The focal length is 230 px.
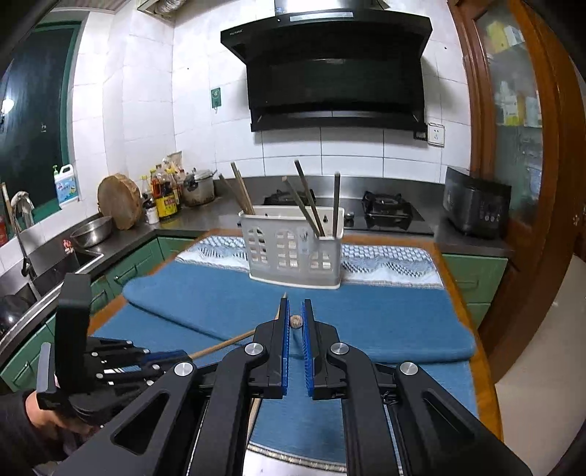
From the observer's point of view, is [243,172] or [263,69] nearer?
[263,69]

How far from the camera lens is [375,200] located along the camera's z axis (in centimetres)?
89.3

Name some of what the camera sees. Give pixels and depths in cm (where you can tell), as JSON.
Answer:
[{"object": "holder", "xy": [293, 253], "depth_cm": 41.3}, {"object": "black appliance", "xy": [476, 205], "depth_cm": 58.8}, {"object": "stove", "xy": [388, 212], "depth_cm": 85.1}, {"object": "sink", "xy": [57, 268]}]

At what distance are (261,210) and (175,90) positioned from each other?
54.84 inches

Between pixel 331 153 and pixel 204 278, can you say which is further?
pixel 331 153

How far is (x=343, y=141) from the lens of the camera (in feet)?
3.43

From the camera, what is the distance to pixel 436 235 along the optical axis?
67.6 cm

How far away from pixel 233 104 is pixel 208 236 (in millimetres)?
861

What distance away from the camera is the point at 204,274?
498 millimetres

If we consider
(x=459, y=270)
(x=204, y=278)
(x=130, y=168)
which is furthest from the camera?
(x=130, y=168)

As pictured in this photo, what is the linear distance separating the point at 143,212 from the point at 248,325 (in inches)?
41.48

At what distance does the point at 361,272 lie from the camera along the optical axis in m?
0.47

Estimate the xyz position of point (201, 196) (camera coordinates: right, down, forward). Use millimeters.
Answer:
(-512, -302, 1184)

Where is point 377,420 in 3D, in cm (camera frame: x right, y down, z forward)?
(2.3, 4.7, 4.5)

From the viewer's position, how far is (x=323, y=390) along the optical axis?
66 millimetres

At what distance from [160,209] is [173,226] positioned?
0.600ft

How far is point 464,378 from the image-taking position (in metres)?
0.20

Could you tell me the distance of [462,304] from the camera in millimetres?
338
